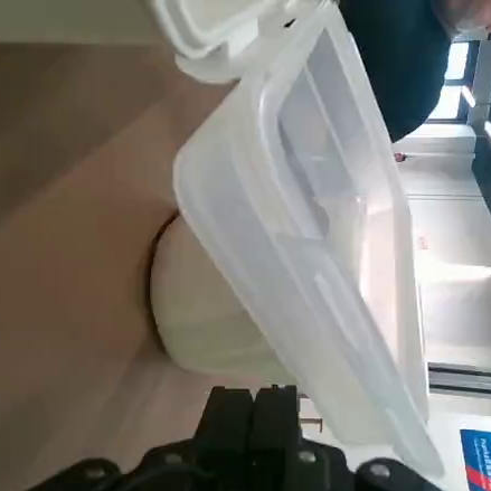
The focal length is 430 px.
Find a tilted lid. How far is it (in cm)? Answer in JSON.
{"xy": [317, 241], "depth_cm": 10.4}
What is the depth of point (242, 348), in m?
0.281
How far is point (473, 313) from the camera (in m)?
4.795
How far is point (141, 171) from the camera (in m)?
0.278
